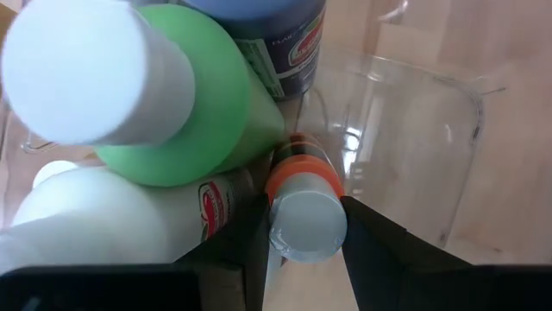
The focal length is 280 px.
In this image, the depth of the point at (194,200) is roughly 9.5 centimeters.
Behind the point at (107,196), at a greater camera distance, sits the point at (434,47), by 12.7 centimeters.
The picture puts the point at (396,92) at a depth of 20.5 centimeters.
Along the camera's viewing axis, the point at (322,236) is 9.4 centimeters out.
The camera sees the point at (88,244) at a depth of 6.4 centimeters.
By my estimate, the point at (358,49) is 20.6 centimeters from the camera.
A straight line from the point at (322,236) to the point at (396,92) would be 15.2 centimeters long.
